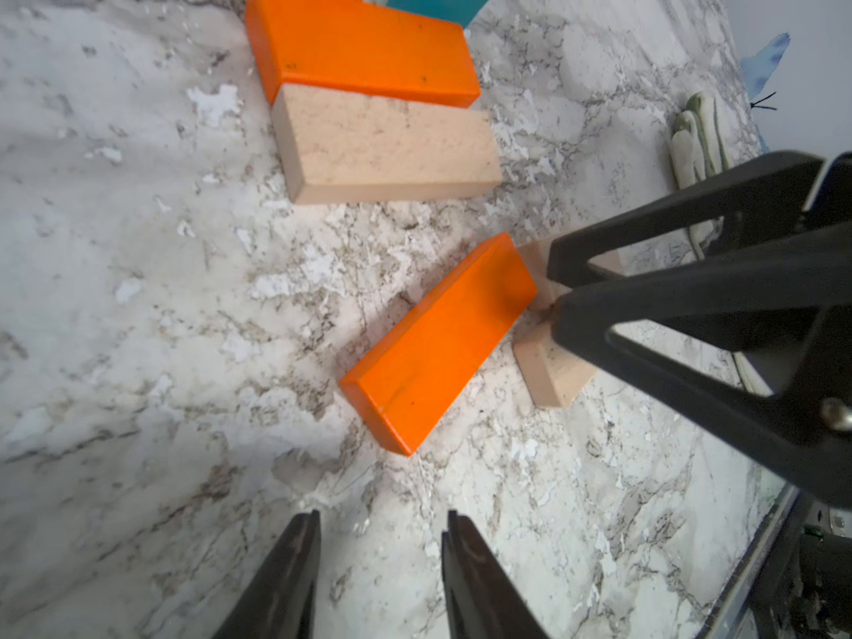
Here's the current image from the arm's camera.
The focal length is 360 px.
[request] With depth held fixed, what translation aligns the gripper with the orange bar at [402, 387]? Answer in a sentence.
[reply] 8 mm to the right and 23 mm up should do it.
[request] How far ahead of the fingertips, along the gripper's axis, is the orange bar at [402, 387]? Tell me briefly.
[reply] About 26 mm, forward only.
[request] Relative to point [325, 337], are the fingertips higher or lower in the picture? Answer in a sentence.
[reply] In the picture, the fingertips appear lower than point [325, 337].
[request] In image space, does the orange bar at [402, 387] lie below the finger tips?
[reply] No.
